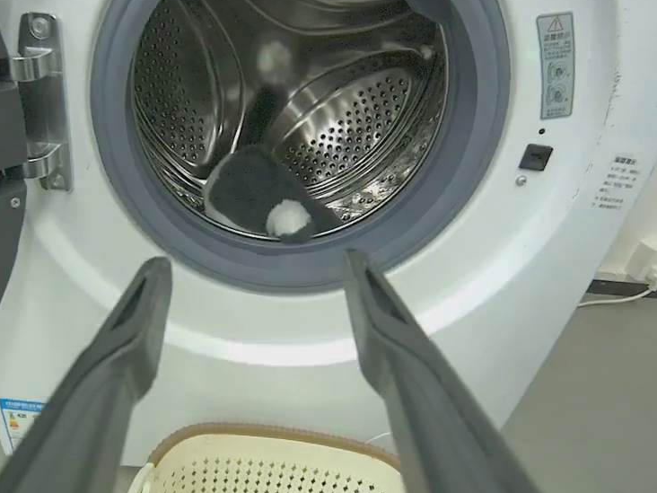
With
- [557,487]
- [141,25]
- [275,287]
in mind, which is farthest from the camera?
[557,487]

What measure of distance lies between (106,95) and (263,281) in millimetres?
222

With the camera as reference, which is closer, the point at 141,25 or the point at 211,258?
the point at 141,25

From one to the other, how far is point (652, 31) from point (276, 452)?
0.512 metres

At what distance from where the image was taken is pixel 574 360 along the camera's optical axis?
966 millimetres

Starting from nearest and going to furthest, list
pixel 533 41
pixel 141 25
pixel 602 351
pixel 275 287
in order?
pixel 141 25 < pixel 533 41 < pixel 275 287 < pixel 602 351

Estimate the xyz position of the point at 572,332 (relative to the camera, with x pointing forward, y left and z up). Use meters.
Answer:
(1.045, -0.516, -0.185)

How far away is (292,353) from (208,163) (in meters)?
0.227

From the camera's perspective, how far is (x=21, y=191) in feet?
0.962

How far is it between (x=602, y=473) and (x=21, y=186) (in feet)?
2.871

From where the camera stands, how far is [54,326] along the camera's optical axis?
0.403 metres

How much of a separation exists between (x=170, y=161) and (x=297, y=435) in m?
0.337

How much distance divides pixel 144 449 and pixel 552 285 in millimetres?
485

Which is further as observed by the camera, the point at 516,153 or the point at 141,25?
the point at 516,153

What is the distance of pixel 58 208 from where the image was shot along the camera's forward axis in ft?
1.187

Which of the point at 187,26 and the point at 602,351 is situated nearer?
the point at 187,26

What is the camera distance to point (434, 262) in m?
0.452

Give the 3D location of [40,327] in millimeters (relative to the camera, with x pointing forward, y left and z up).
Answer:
(401, 287, -82)

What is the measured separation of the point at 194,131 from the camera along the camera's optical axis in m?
0.457

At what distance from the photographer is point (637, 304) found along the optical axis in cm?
120.8

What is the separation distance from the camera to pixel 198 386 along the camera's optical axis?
0.469m

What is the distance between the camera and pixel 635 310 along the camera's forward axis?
46.88 inches

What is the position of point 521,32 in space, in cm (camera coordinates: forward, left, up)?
(35.4, -14.4, 16.3)
